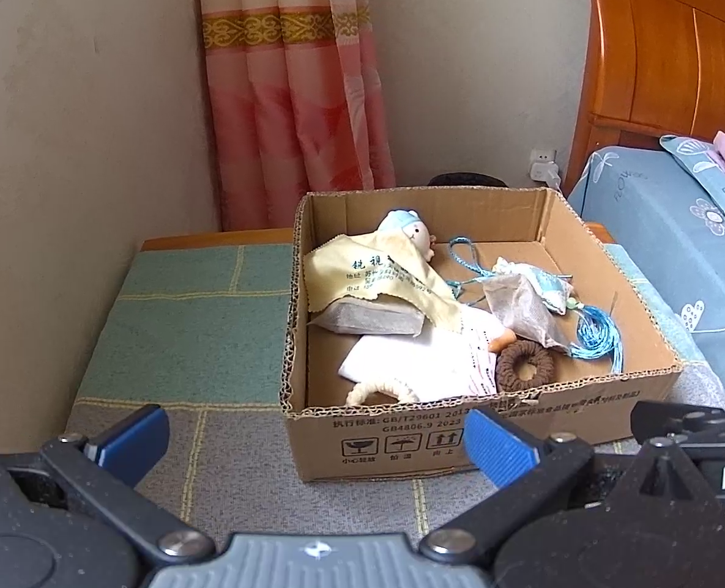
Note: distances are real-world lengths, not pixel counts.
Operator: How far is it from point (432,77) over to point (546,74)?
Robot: 335 mm.
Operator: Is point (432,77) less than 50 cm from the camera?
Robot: No.
